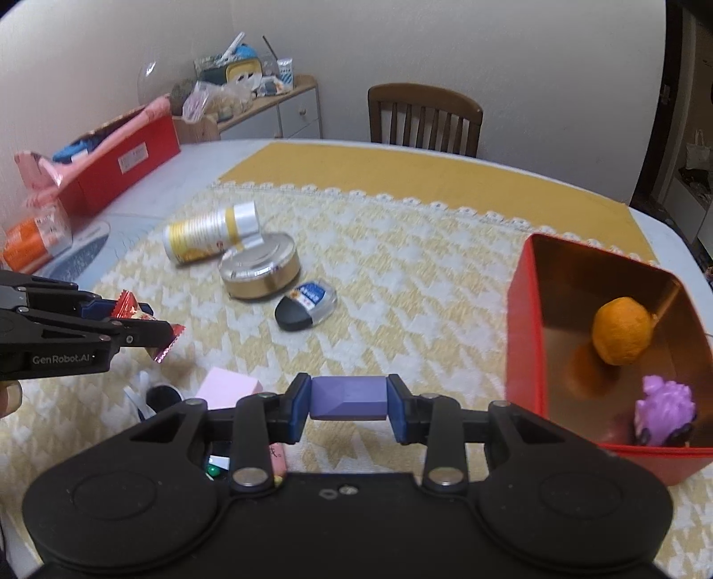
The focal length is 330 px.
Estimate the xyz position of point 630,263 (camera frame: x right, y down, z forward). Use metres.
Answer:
(0.253, -0.038, 0.218)

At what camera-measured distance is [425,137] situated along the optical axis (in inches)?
41.52

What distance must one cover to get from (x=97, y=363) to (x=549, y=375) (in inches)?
11.44

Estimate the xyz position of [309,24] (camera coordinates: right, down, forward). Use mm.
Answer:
(-148, -1023, 879)

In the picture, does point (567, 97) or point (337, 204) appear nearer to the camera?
point (337, 204)

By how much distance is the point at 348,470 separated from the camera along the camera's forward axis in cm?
18.7

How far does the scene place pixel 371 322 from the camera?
0.881 ft

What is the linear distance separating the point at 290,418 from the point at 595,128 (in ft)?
4.293

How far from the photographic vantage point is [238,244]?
0.314 meters

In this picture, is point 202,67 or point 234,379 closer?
point 234,379

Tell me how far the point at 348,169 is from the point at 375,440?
0.404 m

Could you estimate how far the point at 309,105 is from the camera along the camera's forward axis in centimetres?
104.4

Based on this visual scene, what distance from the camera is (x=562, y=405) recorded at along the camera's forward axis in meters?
0.197

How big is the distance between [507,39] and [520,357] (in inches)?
44.06

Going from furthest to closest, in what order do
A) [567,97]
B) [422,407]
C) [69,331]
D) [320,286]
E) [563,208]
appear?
[567,97] → [563,208] → [320,286] → [69,331] → [422,407]

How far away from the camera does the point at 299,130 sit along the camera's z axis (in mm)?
1038

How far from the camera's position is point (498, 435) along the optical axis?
75mm

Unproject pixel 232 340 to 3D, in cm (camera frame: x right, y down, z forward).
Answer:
(-9.8, 3.0, 26.3)

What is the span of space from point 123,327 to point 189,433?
0.125 m

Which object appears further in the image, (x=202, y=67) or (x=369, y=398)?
(x=202, y=67)

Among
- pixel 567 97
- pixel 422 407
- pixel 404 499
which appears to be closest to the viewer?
pixel 404 499

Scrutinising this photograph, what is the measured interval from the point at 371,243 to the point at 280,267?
106mm

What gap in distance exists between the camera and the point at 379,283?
29.9 cm
